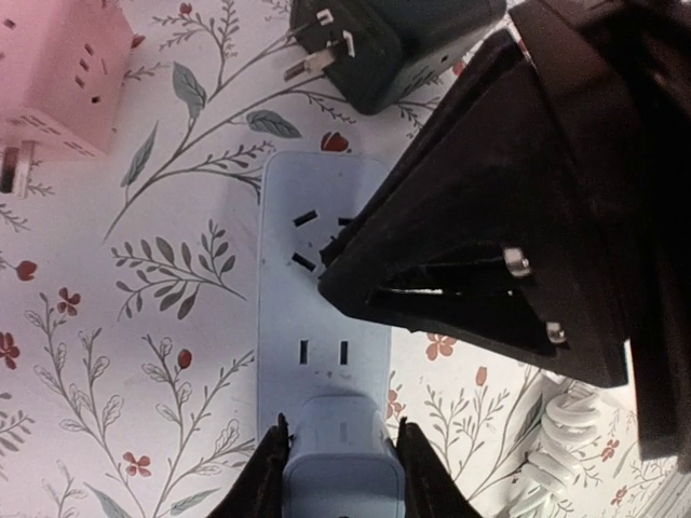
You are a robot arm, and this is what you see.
Q1. How distant is the spot at pixel (290, 412) from the pale blue plug seen at (338, 455)?
1. 13.5 centimetres 2. 4.5 centimetres 3. 23.4 centimetres 4. 7.8 centimetres
A1. 2. 4.5 centimetres

Q2. How distant is the strip seen at (285, 308) from the spot at pixel (297, 455)?
1. 3.1 centimetres 2. 5.1 centimetres
A2. 2. 5.1 centimetres

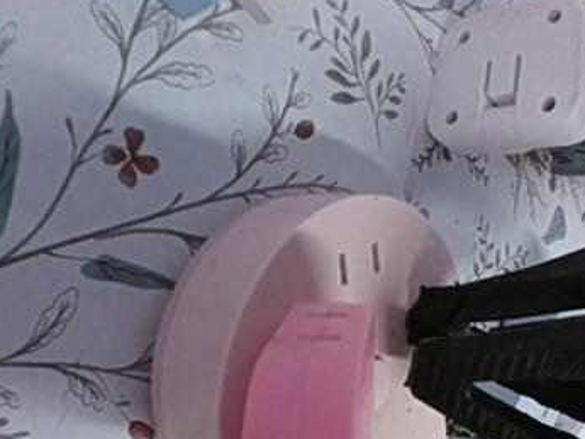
Q3. How distant is the spot at pixel (90, 70) from the spot at pixel (5, 94)?
1. 4.6 centimetres 2. 2.2 centimetres
A3. 2. 2.2 centimetres

Q4. How distant is the spot at pixel (529, 229) from the spot at pixel (56, 129)?
1. 6.6 centimetres 2. 12.2 centimetres 3. 22.9 centimetres
A4. 3. 22.9 centimetres

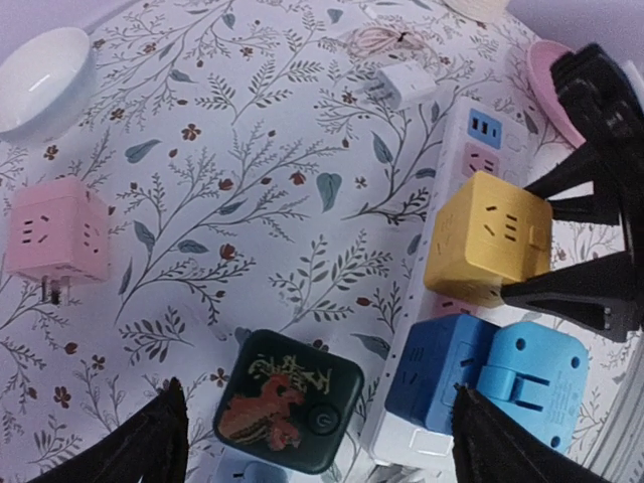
Q5. How distant is the pink cube plug seen at (55, 233) from the dark green cube plug seen at (288, 416)?
1. 11.6 centimetres 2. 7.9 centimetres 3. 25.1 centimetres 4. 17.1 centimetres
A5. 4. 17.1 centimetres

Q6. How distant is the white charger seen at (403, 86) from the spot at pixel (311, 106)?
1. 15.1 centimetres 2. 27.6 centimetres 3. 8.2 centimetres
A6. 3. 8.2 centimetres

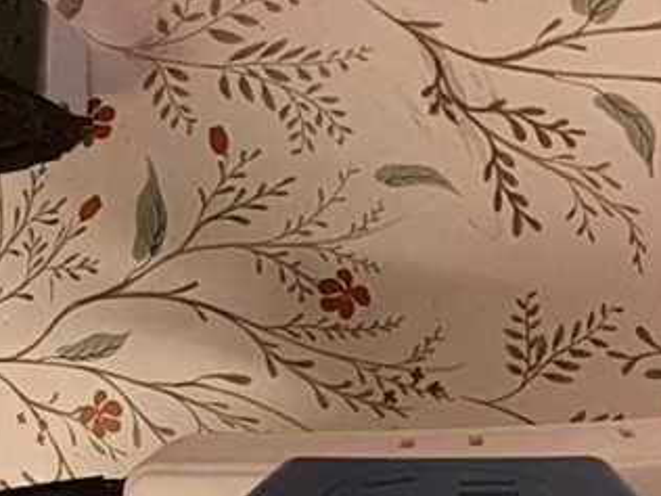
Q7. How distant is the spot at pixel (408, 214) from the spot at pixel (206, 191)?
1. 3.3 centimetres 2. 1.7 centimetres 3. 6.3 centimetres
A7. 3. 6.3 centimetres

Q8. How distant is the spot at pixel (226, 390) from the spot at pixel (241, 273)?
1. 2.3 centimetres 2. 3.5 centimetres
A8. 2. 3.5 centimetres

